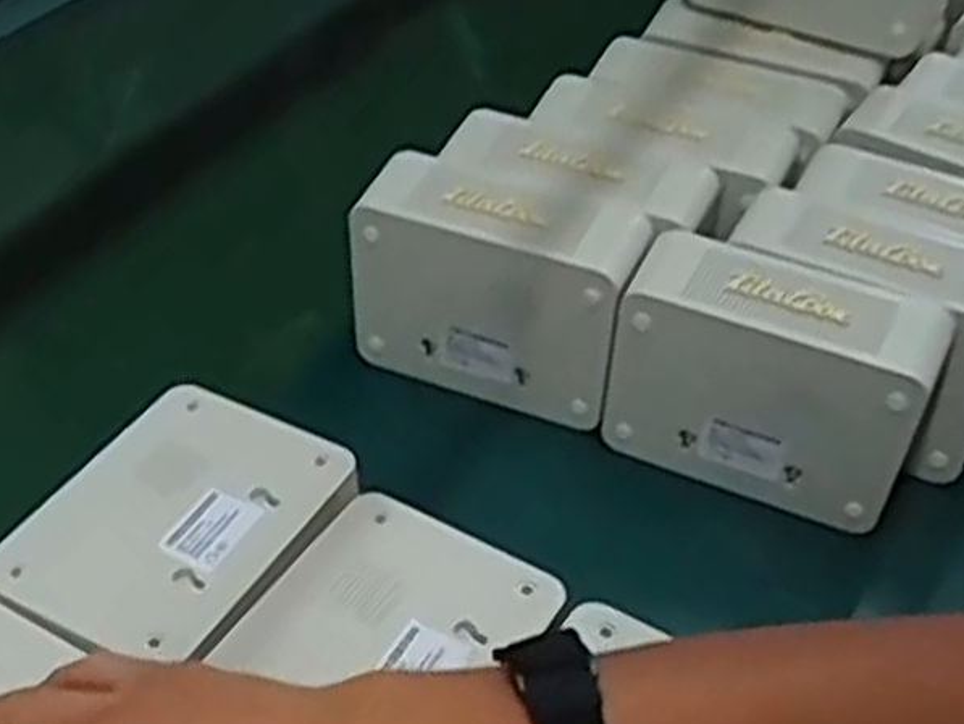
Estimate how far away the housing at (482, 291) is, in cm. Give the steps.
Opposite edges: (347, 236), (616, 315)
True size ≈ 14.3 cm
Size in pixels = √((616 - 347)² + (315 - 236)²) = 280 px
Focal length ≈ 1220 px
Depth = focal length · true size / size in pixels = 1220 · 14.3 / 280 = 62.3 cm
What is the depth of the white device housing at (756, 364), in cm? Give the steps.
Opposite edges: (615, 324), (921, 426)
True size ≈ 15.3 cm
Size in pixels = √((921 - 615)² + (426 - 324)²) = 323 px
Depth = focal length · true size / size in pixels = 1220 · 15.3 / 323 = 57.8 cm
